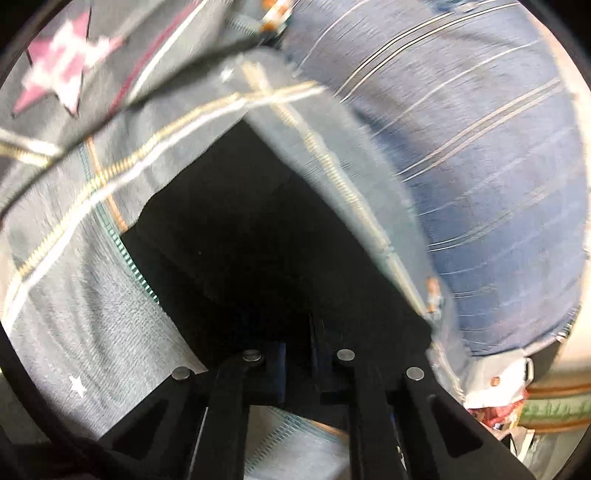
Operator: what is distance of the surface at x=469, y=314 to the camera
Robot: Roughly 0.43 m.
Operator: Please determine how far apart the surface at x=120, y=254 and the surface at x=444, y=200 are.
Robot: Roughly 0.42 m.
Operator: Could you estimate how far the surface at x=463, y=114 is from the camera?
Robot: Roughly 0.20 m.
